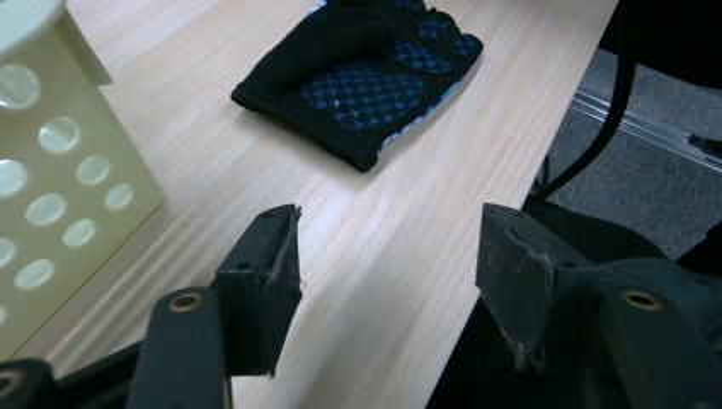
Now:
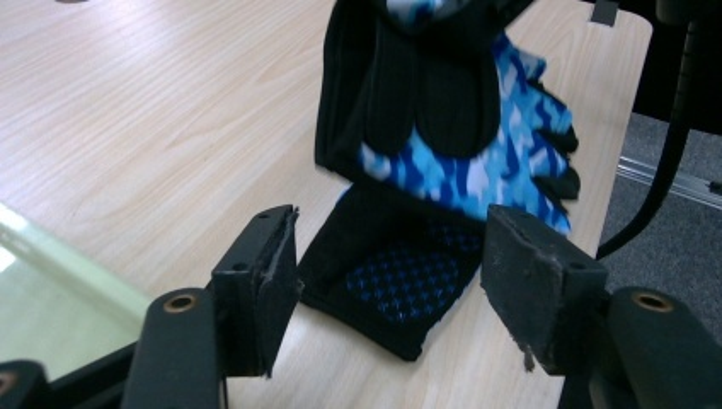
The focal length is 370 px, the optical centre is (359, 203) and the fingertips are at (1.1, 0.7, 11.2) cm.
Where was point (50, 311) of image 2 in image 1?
out of view
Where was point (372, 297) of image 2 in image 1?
[328, 106]
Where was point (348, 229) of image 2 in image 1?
[308, 39]
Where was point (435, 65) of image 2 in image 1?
out of view
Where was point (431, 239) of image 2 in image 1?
[398, 62]
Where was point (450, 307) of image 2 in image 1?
[412, 122]
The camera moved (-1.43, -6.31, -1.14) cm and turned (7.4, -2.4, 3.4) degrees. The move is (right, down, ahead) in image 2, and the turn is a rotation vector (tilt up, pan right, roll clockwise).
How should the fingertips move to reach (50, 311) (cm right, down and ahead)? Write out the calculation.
In image 1: out of view, so can't triangulate
Estimated depth ≈ 17.3 cm
Right of the camera ≈ -14.6 cm
Down from the camera ≈ 5.1 cm
Offset = (right, down, depth) - fingertips = (-14.6, 5.1, 17.3) - (1.1, 0.7, 11.2) = (-15.7, 4.4, 6.1) cm
Is that point where the fingertips would close? no
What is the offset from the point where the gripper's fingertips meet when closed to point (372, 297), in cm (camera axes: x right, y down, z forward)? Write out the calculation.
In image 1: (328, 106)
Lens distortion: small
Corrected for the turn = (328, 106) rotated by (-7.4, 2.4, -3.4) degrees = (340, 157)
Disparity in y = 157 - 297 = -140 px
Pixels from centre = 157 - 203 = -46 px
Depth = (focal length * move down - pixels from centre * move ahead) / disparity = (370 * (-6.31) - (-46) * (-1.14)) / (-140) = (-2334.7 - 52.44) / (-140) = -2387.14 / (-140) = 17.1 cm
Right of the camera = (x - centre x) * depth / focal length = (372 - 359) * 17.1 / 370 = 0.6 cm
Down from the camera = (y - centre y) * depth / focal length = (297 - 203) * 17.1 / 370 = 4.3 cm
Offset = (right, down, depth) - fingertips = (0.6, 4.3, 17.1) - (1.1, 0.7, 11.2) = (-0.5, 3.6, 5.9) cm
Is that point where the fingertips would close? no
